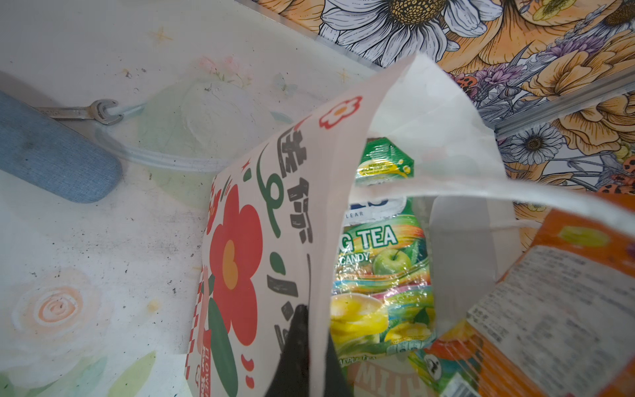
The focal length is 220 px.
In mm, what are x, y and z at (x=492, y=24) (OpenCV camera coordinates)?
(378, -319, 458)

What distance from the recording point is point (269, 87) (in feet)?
1.281

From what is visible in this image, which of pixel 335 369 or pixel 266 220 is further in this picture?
pixel 266 220

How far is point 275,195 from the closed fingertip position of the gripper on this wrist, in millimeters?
59

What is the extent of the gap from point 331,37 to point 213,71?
0.955ft

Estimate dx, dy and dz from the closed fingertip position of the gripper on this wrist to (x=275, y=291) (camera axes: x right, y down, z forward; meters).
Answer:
(-0.016, -0.004, 0.017)

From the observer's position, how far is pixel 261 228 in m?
0.129

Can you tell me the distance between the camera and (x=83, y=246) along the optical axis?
0.799 feet

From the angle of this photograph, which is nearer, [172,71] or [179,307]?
[179,307]

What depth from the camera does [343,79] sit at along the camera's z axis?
1.558 feet

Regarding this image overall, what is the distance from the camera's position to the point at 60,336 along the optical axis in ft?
0.728

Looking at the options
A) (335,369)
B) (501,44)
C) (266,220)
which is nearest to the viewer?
(335,369)

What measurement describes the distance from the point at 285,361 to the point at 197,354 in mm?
193

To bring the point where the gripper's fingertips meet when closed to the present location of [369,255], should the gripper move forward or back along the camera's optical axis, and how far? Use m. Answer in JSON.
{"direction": "forward", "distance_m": 0.049}

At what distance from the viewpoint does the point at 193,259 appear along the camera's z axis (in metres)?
0.285

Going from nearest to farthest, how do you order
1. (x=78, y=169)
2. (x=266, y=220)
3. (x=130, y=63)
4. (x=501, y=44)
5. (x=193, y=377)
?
(x=266, y=220) → (x=193, y=377) → (x=78, y=169) → (x=130, y=63) → (x=501, y=44)

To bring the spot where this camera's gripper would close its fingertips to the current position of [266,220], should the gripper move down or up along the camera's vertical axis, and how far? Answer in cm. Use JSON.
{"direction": "up", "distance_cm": 3.6}

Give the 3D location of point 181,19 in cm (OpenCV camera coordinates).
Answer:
(-20.1, -25.1, 34.9)

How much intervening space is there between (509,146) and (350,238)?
2.999 ft

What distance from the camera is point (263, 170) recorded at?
13.6 centimetres

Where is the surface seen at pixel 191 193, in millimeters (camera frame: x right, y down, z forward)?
(-159, 3, 300)

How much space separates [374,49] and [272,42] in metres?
0.254

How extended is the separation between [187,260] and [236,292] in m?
0.174

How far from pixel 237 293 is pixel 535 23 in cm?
70.3

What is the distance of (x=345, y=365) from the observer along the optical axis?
0.149 m

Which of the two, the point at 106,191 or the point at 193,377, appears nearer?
the point at 193,377

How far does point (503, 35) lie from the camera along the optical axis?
0.477 metres
